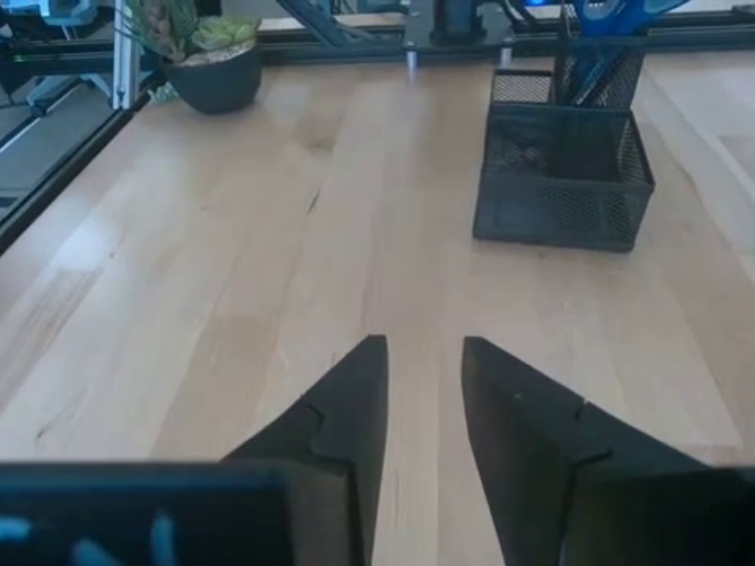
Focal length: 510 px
I need the approach-axis distance from the fingertips to the organizer at x=562, y=150.
12.2 inches
Where does the organizer at x=562, y=150 sit laterally compared with the fingertips?
5.1 inches right
What vertical jog, in the tool frame, puts the fingertips in line with the organizer at x=562, y=150?
0.5 inches up
